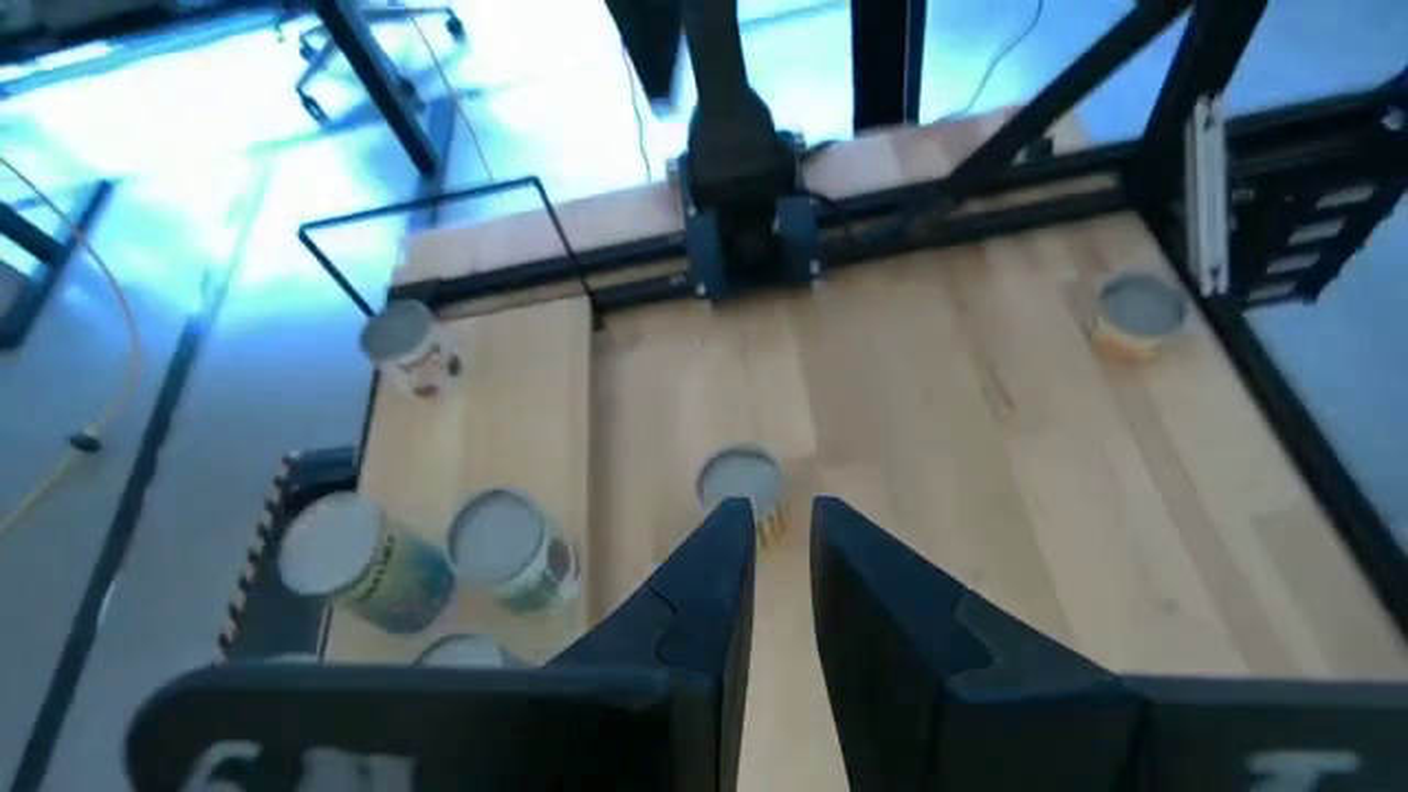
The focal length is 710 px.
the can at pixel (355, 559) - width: 62 mm
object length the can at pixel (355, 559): 117 mm
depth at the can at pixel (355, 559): 439 mm
